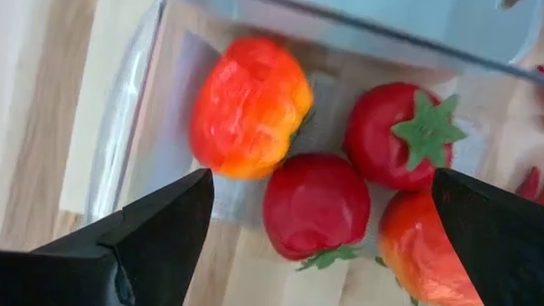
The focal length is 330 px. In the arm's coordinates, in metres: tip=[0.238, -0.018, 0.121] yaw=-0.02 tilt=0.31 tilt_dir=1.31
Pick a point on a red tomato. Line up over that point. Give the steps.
Red tomato: at (316, 197)
Where the gripper would land: (300, 155)
Offset right in the image ≈ 0.006 m
Offset up in the image ≈ -0.021 m
Image right, in the arm's axes = (cos(yaw), sin(yaw)) = (cos(-0.02), sin(-0.02)) = (1.000, -0.020)
Image up, in the arm's axes = (-sin(yaw), cos(yaw)) = (0.020, 1.000)
Move = offset right × image right + offset up × image up = 0.006 × (1.000, -0.020) + (-0.021) × (0.020, 1.000) = (0.006, -0.021) m
Goal = tip + move = (0.238, -0.018) + (0.006, -0.021) = (0.244, -0.039) m
Distance to move = √(0.006² + (-0.021)²) = 0.022 m
Lined up before moving (within 0.02 m)? 0.022 ≥ 0.02, so no
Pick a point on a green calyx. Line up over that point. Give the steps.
Green calyx: at (427, 131)
Where the gripper would land: (300, 155)
Offset right in the image ≈ 0.065 m
Offset up in the image ≈ 0.014 m
Image right, in the arm's axes = (cos(yaw), sin(yaw)) = (cos(-0.02), sin(-0.02)) = (1.000, -0.020)
Image up, in the arm's axes = (-sin(yaw), cos(yaw)) = (0.020, 1.000)
Move = offset right × image right + offset up × image up = 0.065 × (1.000, -0.020) + 0.014 × (0.020, 1.000) = (0.065, 0.013) m
Goal = tip + move = (0.238, -0.018) + (0.065, 0.013) = (0.303, -0.005) m
Distance to move = √(0.065² + 0.013²) = 0.066 m
Lined up before moving (within 0.02 m)? 0.066 ≥ 0.02, so no
